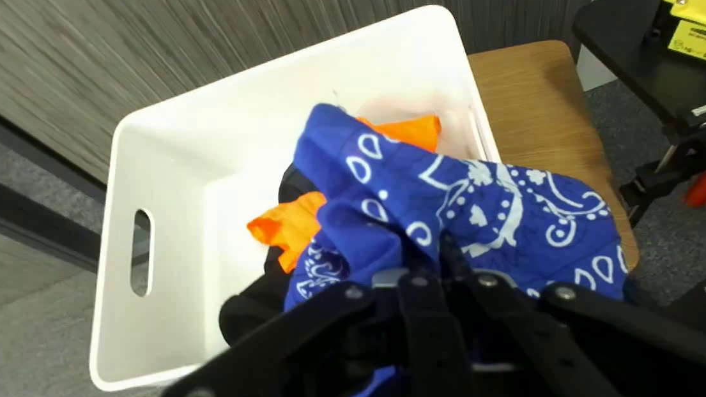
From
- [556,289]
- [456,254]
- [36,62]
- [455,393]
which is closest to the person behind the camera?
[455,393]

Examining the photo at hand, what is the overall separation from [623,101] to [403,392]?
139.4 centimetres

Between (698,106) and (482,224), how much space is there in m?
0.319

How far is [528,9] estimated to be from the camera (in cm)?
78.3

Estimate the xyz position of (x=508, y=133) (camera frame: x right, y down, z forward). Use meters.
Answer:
(0.182, -0.077, 0.556)

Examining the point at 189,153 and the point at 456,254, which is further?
the point at 189,153

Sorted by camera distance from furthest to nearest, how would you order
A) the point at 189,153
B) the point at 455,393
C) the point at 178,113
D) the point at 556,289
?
the point at 189,153 > the point at 178,113 > the point at 556,289 > the point at 455,393

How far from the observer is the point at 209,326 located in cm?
54.3

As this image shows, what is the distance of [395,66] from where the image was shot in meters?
0.492

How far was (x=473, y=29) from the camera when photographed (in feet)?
2.616

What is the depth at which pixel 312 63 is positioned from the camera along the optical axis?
46.6 cm

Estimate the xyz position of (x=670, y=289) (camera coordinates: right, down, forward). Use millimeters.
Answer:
(678, 195, 1020)

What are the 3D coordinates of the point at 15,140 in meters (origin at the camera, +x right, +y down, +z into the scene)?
(-0.552, -0.096, 0.752)

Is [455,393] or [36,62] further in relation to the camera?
[36,62]

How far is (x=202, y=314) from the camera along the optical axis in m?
0.548

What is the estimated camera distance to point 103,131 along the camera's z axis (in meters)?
0.800

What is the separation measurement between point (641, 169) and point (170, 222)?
502 millimetres

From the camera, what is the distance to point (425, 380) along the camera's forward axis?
0.273 ft

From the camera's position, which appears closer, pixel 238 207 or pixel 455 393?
pixel 455 393

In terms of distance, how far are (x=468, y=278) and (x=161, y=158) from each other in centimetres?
50.6

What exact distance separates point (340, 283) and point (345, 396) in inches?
1.12

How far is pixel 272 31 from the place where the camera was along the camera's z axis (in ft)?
2.316
